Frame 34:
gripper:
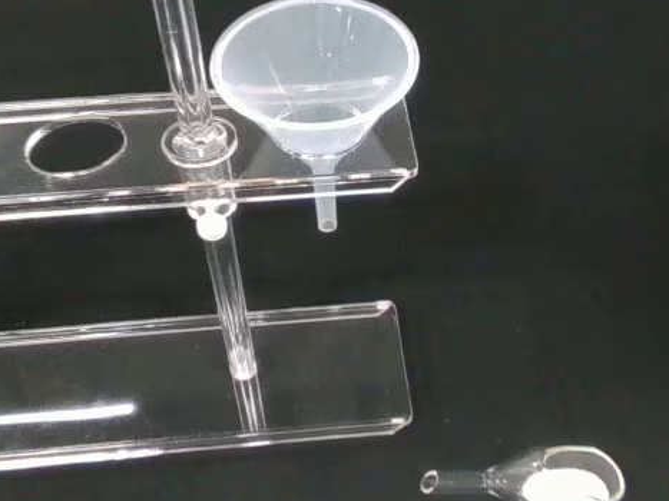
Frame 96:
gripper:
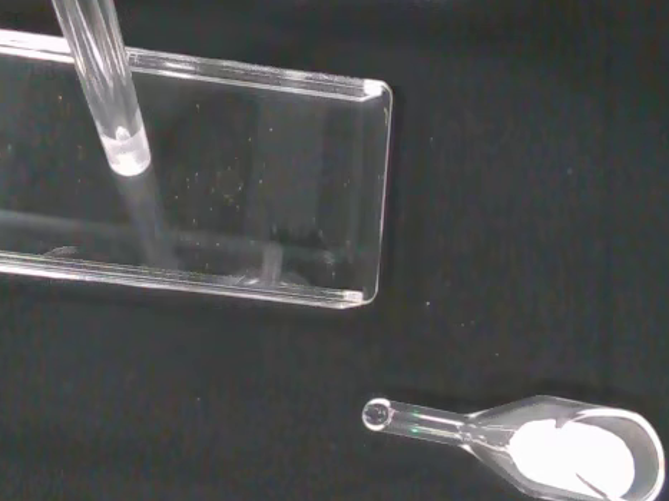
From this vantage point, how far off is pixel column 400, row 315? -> The camera is separated from pixel column 400, row 315 by 13.0 inches.
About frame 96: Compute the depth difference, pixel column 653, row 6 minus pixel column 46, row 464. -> Behind pixel column 46, row 464, at a greater camera distance, sits pixel column 653, row 6, by 3.6 inches.
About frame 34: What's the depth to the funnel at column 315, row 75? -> Along the camera's viewing axis, the funnel at column 315, row 75 is 16.0 inches out.
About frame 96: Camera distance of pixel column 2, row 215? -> Pixel column 2, row 215 appears at a camera distance of 13.0 inches.
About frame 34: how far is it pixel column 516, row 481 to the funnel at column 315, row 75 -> The distance from pixel column 516, row 481 to the funnel at column 315, row 75 is 9.5 inches.
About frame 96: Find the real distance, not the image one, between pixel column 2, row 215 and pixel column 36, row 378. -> From pixel column 2, row 215 to pixel column 36, row 378 it is 2.5 inches.
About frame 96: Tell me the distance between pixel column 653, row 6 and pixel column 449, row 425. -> The actual distance between pixel column 653, row 6 and pixel column 449, row 425 is close to 8.4 inches.
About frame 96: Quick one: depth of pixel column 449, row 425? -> The image puts pixel column 449, row 425 at a depth of 12.5 inches.
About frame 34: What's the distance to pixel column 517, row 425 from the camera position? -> Seen from the camera, pixel column 517, row 425 lies at a depth of 20.0 inches.
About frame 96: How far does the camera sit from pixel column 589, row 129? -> The z-distance from the camera to pixel column 589, row 129 is 14.5 inches.
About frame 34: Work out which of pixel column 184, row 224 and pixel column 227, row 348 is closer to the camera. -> Pixel column 184, row 224 and pixel column 227, row 348 differ in depth, and the closer of them is pixel column 227, row 348.
